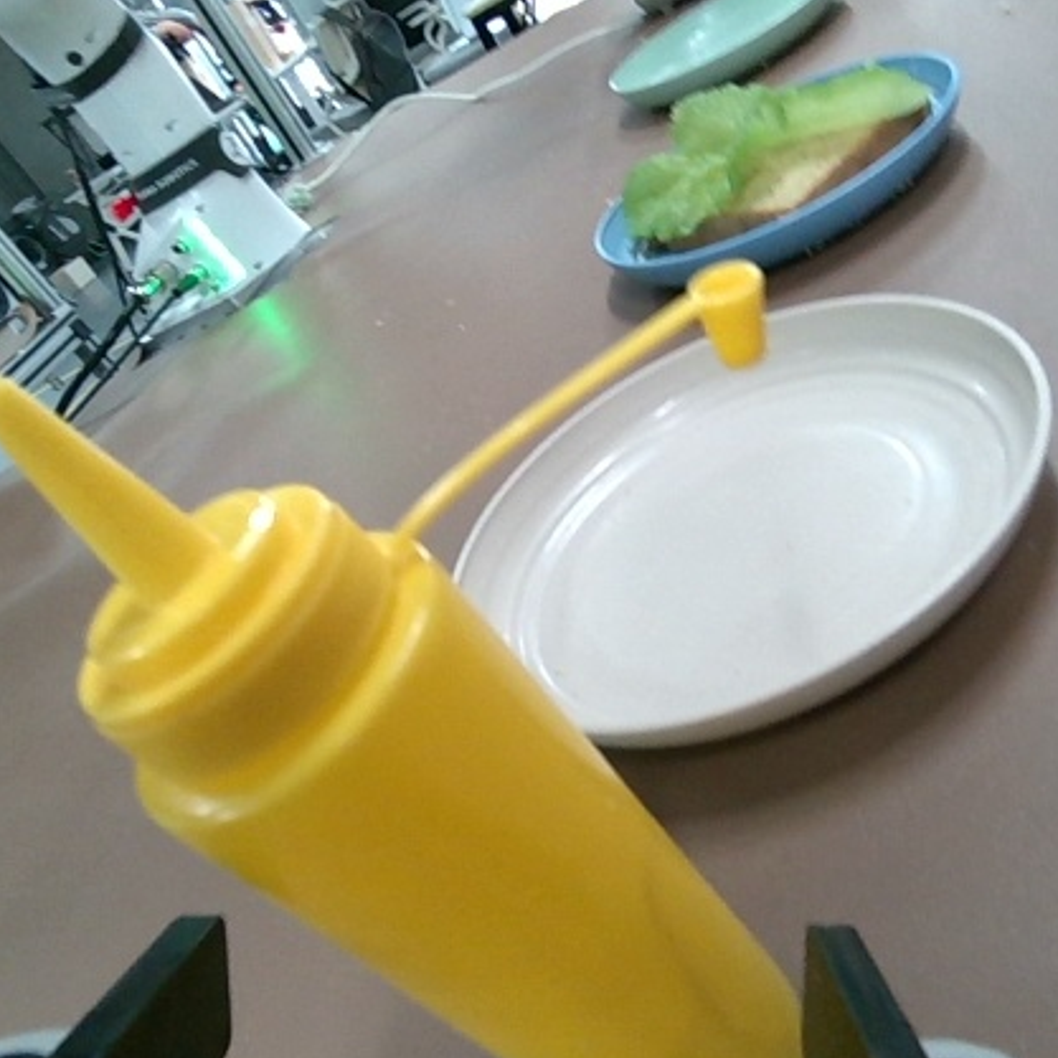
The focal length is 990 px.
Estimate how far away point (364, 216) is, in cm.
103.4
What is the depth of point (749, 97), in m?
0.519
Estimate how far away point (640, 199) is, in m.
0.542
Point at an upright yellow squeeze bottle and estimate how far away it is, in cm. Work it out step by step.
Location: (432, 815)
Endpoints: (234, 869), (512, 651)
Size in pixels = sqrt((512 - 234)^2 + (869 - 651)^2) = 353 px
Physical size: about 4.1 cm
Depth = focal length * physical size / size in pixels = 990 * 4.1 / 353 = 11.5 cm
